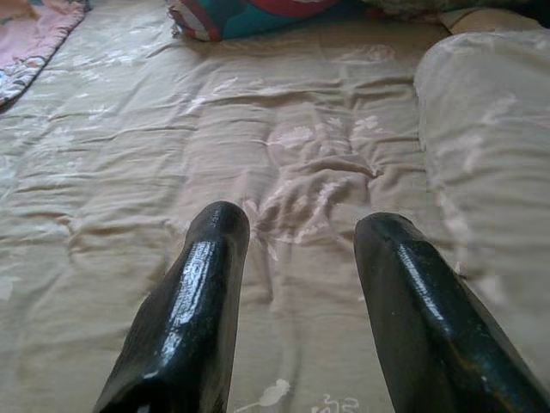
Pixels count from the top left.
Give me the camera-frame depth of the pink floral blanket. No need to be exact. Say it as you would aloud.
Eighty-seven centimetres.
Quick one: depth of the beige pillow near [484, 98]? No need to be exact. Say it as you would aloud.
Forty-one centimetres.
